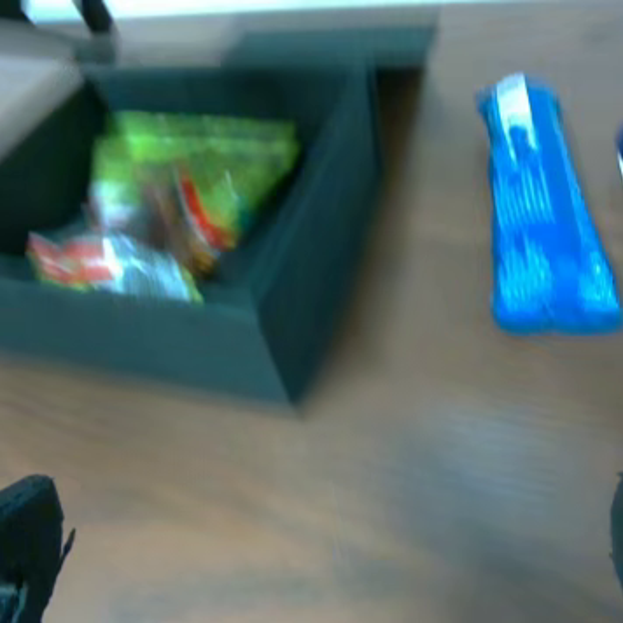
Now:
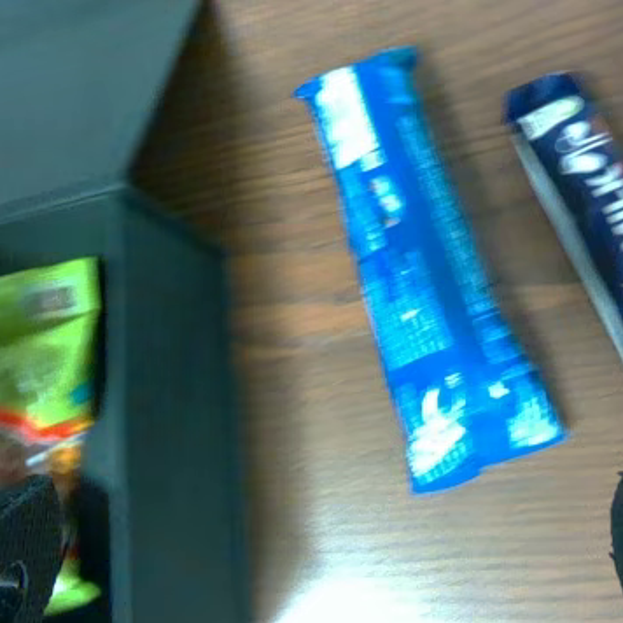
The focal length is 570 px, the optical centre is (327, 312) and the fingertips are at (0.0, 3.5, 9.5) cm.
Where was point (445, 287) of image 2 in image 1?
[559, 195]
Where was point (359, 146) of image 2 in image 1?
[519, 110]
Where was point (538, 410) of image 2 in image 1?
[605, 288]
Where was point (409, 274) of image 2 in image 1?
[536, 182]
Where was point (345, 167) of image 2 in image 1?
[505, 121]
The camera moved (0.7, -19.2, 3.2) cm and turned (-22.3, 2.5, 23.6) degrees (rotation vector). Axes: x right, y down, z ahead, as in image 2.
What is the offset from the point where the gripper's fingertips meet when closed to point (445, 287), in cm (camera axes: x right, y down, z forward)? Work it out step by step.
Same point in image 1: (559, 195)
Lens distortion: small
Without the rotation = (559, 195) rotated by (22.3, -2.5, -23.6) degrees = (447, -164)
Disparity in y = -164 − 287 = -451 px
Pixels from centre = -164 − 312 = -476 px
Depth = (focal length × move down − pixels from centre × move ahead) / disparity = (570 × (-19.2) − (-476) × 3.2) / (-451) = (-10944 − (-1523.2)) / (-451) = -9420.8 / (-451) = 20.9 cm
Right of the camera = (x − centre x) × depth / focal length = (445 − 327) × 20.9 / 570 = 4.3 cm
Down from the camera = (y − centre y) × depth / focal length = (287 − 312) × 20.9 / 570 = -0.9 cm
From the fingertips = (right, down, depth) − fingertips = (4.3, -0.9, 20.9) − (0.0, 3.5, 9.5) = (4.3, -4.4, 11.4) cm
Would closing now pinch that exact spot? no
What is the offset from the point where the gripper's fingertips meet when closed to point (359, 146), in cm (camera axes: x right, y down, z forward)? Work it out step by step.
Same point in image 1: (519, 110)
Lens distortion: small
Without the rotation = (519, 110) rotated by (22.3, -2.5, -23.6) degrees = (367, -268)
Disparity in y = -268 − 146 = -414 px
Pixels from centre = -268 − 312 = -580 px
Depth = (focal length × move down − pixels from centre × move ahead) / disparity = (570 × (-19.2) − (-580) × 3.2) / (-414) = (-10944 − (-1856)) / (-414) = -9088 / (-414) = 22.0 cm
Right of the camera = (x − centre x) × depth / focal length = (359 − 327) × 22.0 / 570 = 1.2 cm
Down from the camera = (y − centre y) × depth / focal length = (146 − 312) × 22.0 / 570 = -6.4 cm
From the fingertips = (right, down, depth) − fingertips = (1.2, -6.4, 22.0) − (0.0, 3.5, 9.5) = (1.2, -9.9, 12.5) cm
Would closing now pinch that exact spot? no
